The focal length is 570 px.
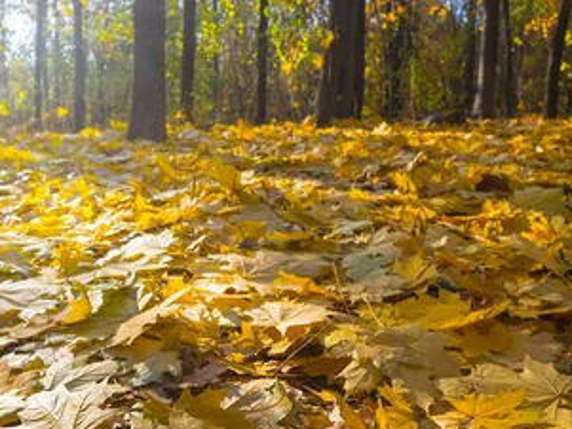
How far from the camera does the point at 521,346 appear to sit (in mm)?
1106

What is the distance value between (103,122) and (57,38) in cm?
627

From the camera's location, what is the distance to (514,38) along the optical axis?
19333 millimetres

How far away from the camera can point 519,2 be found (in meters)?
18.1

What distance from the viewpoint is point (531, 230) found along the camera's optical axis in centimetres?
169

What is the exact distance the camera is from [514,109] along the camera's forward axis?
2059 cm

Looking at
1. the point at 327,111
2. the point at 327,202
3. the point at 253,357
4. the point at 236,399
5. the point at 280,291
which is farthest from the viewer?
the point at 327,111

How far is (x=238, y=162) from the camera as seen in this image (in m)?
3.32

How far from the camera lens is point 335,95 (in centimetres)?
674

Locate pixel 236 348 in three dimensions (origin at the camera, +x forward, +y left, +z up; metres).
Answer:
(1.14, 0.10, -0.27)

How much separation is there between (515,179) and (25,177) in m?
2.68

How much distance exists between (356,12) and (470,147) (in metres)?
4.34

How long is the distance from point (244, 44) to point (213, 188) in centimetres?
1481

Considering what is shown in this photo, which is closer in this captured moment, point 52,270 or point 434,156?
point 52,270

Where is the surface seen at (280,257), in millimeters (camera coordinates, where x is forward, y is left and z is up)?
(1462, 17, -109)

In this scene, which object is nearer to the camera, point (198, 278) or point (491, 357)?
point (491, 357)

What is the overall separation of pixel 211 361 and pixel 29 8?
95.8 ft

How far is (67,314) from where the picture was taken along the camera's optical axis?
48.8 inches

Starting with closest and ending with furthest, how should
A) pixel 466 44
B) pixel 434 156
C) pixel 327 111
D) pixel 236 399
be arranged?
1. pixel 236 399
2. pixel 434 156
3. pixel 327 111
4. pixel 466 44

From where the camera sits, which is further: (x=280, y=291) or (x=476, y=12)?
(x=476, y=12)

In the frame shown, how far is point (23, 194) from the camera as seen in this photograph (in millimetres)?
2991

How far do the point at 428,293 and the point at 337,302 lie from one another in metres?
0.25

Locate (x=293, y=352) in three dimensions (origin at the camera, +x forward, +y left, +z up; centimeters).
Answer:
(110, -1, -26)
